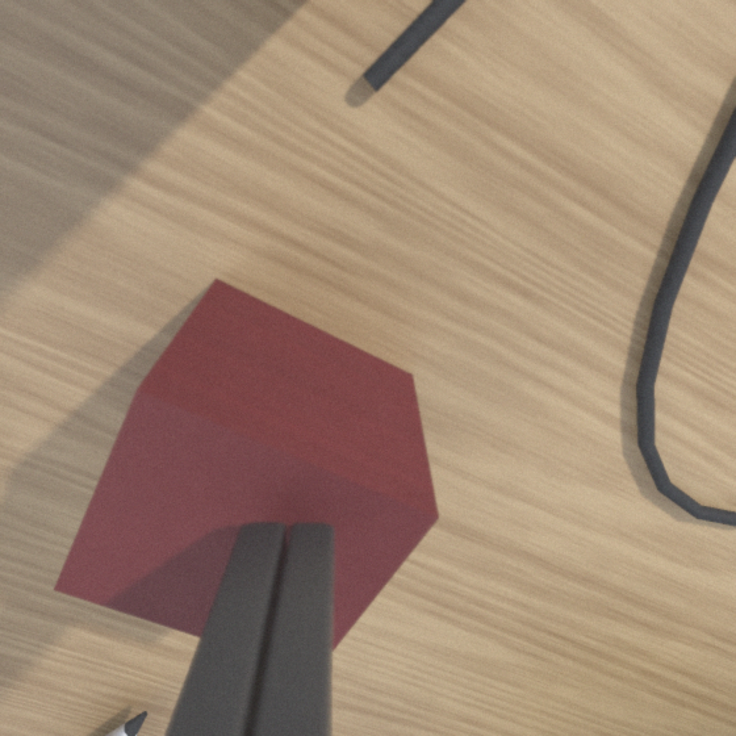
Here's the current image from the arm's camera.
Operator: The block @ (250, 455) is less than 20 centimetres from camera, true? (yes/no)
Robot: yes
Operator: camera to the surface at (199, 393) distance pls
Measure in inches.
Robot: Maybe 3.2 inches.
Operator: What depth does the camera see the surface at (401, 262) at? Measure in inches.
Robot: About 4.6 inches.
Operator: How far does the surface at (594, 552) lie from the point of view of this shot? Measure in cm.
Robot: 15.6 centimetres or so.
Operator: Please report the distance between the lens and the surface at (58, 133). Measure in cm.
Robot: Looks like 10.4 centimetres.
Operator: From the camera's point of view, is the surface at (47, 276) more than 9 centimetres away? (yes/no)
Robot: yes
